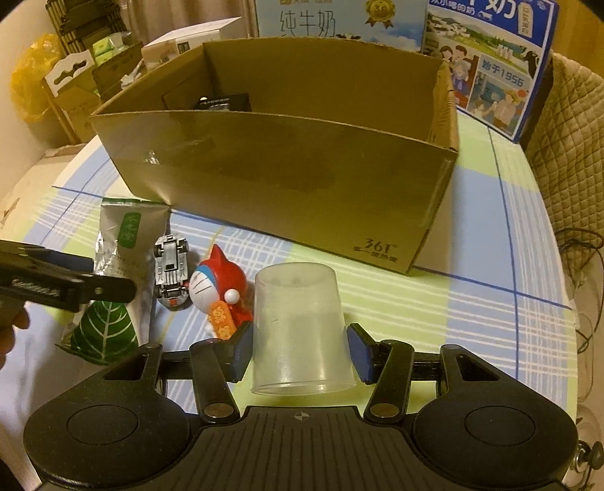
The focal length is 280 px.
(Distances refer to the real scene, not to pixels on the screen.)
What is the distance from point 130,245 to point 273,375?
187 millimetres

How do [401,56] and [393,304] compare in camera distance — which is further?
[401,56]

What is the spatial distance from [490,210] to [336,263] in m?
0.197

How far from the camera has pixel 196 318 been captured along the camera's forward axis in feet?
0.722

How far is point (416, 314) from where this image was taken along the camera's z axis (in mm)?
212

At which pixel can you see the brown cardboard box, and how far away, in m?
(287, 166), 0.178 m

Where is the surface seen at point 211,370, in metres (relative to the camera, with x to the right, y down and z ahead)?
(-0.027, 0.032, 0.077)

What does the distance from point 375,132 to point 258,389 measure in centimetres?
13.9

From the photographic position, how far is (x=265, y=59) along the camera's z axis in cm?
30.3

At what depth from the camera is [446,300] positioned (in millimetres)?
216

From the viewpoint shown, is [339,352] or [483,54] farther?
[483,54]

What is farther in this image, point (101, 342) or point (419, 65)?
point (419, 65)

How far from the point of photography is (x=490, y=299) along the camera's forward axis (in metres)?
0.212

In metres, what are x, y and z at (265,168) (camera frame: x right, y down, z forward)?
(-0.025, -0.064, 0.187)

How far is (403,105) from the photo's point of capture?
293 mm

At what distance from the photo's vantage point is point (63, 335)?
0.539ft

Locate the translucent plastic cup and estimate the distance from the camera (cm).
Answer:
(300, 329), 12.6 cm

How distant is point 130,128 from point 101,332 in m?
0.175

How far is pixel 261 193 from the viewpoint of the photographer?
21.2 centimetres
